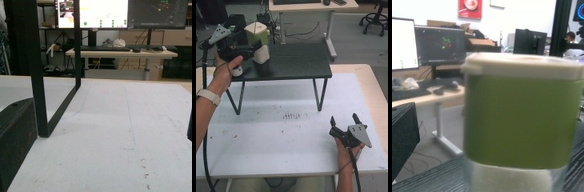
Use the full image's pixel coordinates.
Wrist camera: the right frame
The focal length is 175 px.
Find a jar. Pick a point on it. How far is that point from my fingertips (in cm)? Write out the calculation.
Where the fingertips would meet: at (499, 108), depth ≈ 11.4 cm
Jar: at (520, 120), depth ≈ 7.9 cm
Forward = object depth - fingertip depth = 7.9 - 11.4 = -3.5 cm
Right of the fingertips ≈ 0.7 cm
Down from the fingertips ≈ 0.3 cm
Distance = sqrt(forward^2 + right^2 + down^2) = sqrt((-3.5)^2 + 0.7^2 + 0.3^2) = 3.6 cm
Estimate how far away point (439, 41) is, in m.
1.473
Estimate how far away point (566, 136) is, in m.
0.082
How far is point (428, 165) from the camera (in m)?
1.599
